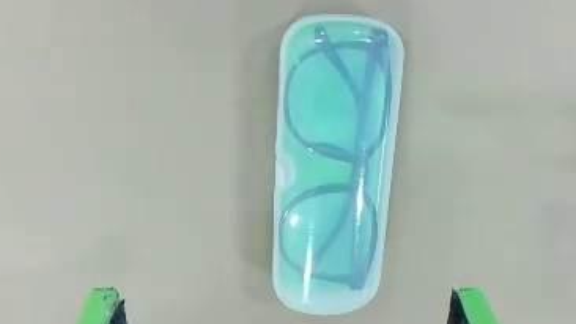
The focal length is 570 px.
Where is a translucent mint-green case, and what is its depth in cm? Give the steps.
Pixel: (339, 62)
Edge pixels: (278, 162), (391, 168)
Apparent size = √((391 − 278)² + (168 − 162)²) = 113 px
True size ≈ 5.7 cm
Depth = focal length × true size / apparent size = 570 × 5.7 / 113 = 28.8 cm
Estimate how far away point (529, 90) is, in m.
0.317
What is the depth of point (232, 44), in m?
0.279
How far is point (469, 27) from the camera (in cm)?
29.8
